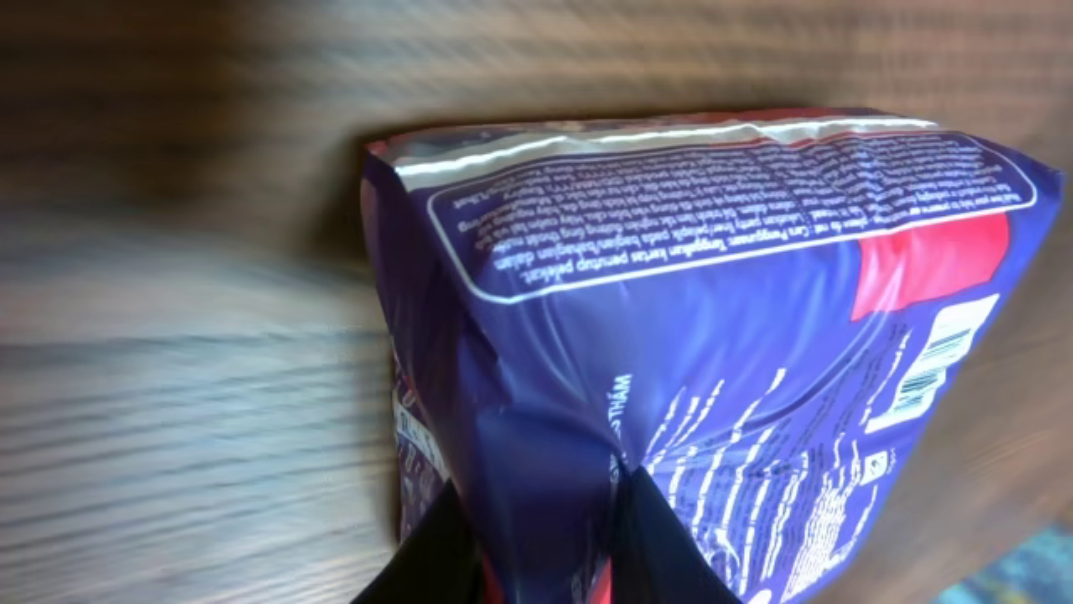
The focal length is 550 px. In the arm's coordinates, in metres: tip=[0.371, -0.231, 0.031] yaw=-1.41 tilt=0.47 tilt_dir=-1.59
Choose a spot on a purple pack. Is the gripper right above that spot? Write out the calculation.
Purple pack: pixel (694, 292)
Spot straight below the gripper: (532, 496)
Gap right in the image ≈ 0.020 m
Gap up in the image ≈ 0.040 m
Image right, in the arm's axes = (cos(yaw), sin(yaw)) = (cos(-1.41), sin(-1.41)) = (0.160, -0.987)
Image up, in the arm's axes = (-sin(yaw), cos(yaw)) = (0.987, 0.160)
Move = gap right × image right + gap up × image up = 0.020 × (0.160, -0.987) + 0.040 × (0.987, 0.160) = (0.043, -0.013) m
Target = tip + move = (0.371, -0.231) + (0.043, -0.013) = (0.414, -0.244) m
Distance to move = √(0.043² + (-0.013)²) = 0.045 m
Lined up (within 0.02 m)? 0.045 ≥ 0.02, so no
